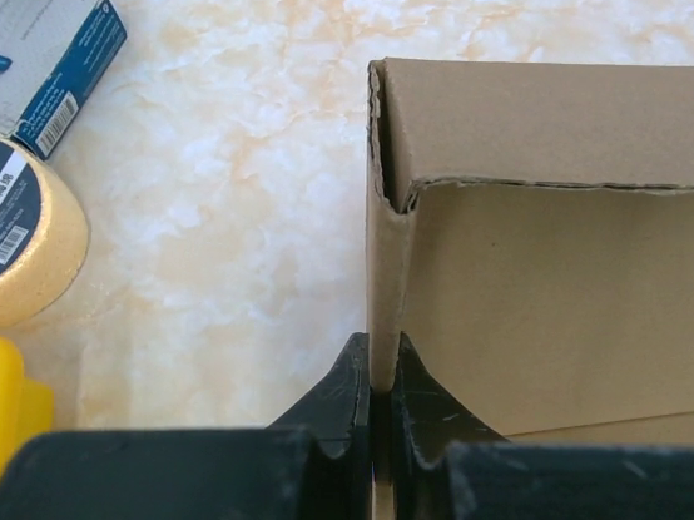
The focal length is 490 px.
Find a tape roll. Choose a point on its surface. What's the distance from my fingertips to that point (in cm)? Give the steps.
Where the fingertips would meet: at (384, 346), depth ≈ 14.9 cm
Tape roll: at (30, 226), depth ≈ 24.1 cm
Forward = object depth - fingertip depth = 24.1 - 14.9 = 9.2 cm
Right of the fingertips ≈ -17.6 cm
Down from the fingertips ≈ -4.7 cm
Straight-line distance = √(forward² + right² + down²) = √(9.2² + (-17.6)² + (-4.7)²) = 20.4 cm
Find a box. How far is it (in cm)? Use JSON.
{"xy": [570, 218], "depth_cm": 15.7}
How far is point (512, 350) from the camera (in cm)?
18.7
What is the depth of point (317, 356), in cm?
26.5
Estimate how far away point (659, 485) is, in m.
0.032
